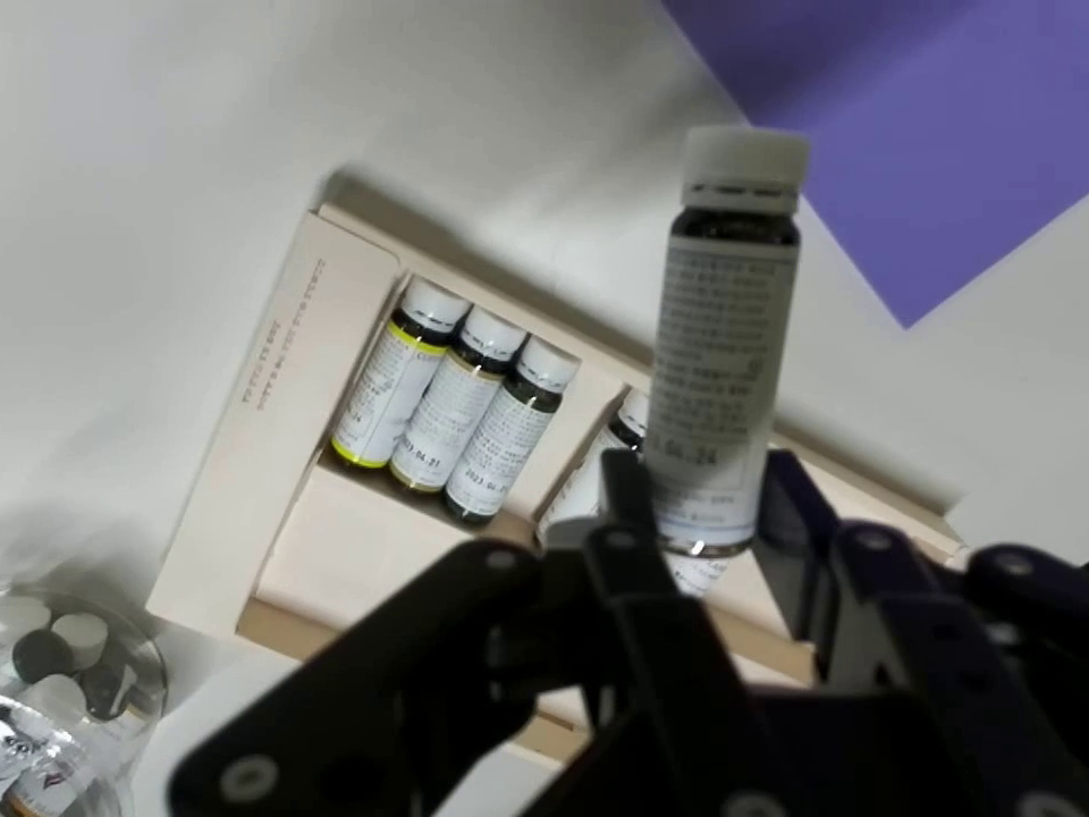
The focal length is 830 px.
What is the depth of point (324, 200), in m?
0.30
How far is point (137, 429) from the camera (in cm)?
33.4
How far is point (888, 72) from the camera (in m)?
0.29
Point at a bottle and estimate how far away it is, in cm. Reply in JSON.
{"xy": [529, 398], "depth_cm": 30.8}
